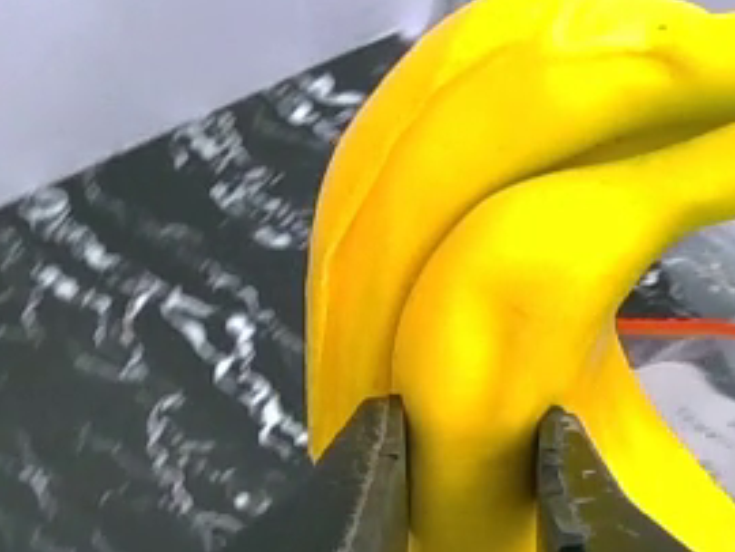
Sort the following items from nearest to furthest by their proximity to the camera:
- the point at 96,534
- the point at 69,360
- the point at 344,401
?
1. the point at 344,401
2. the point at 96,534
3. the point at 69,360

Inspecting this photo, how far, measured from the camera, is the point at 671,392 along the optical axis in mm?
668

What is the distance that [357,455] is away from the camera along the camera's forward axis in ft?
0.403

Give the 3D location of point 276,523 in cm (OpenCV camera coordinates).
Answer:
(-0.8, 2.4, 10.2)

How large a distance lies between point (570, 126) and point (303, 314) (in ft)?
1.891

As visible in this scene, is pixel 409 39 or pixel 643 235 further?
pixel 409 39

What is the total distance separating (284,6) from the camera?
84.4 cm

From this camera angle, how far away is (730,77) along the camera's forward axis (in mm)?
119

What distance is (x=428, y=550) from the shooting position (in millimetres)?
146

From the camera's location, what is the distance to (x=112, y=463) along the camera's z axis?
597 millimetres

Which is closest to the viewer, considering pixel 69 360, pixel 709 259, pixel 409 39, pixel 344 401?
pixel 344 401

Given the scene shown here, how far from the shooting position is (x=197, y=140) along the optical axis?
2.674 feet

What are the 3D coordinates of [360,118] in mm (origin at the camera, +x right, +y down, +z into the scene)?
(-1, -21, 143)

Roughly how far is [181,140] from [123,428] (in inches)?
10.70

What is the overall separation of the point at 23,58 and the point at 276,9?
21.9 centimetres

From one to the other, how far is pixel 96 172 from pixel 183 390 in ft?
0.689

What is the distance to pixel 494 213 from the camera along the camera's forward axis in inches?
5.13

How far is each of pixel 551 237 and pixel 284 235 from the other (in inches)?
24.76

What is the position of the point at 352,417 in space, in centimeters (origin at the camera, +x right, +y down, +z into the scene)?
(-0.2, 1.9, 14.0)

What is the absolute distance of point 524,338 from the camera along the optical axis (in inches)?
5.12

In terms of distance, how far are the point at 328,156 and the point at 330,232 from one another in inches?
26.89

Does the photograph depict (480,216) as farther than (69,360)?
No
